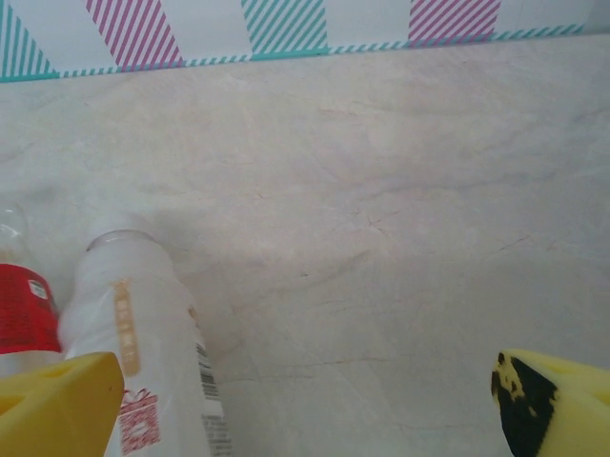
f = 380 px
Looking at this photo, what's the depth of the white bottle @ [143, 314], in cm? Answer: About 17 centimeters.
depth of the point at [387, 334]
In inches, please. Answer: About 8 inches.
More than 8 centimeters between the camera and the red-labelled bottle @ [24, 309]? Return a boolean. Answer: True
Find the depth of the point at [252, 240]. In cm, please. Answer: About 26 centimeters.
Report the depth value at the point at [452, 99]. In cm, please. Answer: About 32 centimeters.
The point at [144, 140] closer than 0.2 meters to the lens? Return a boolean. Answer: False
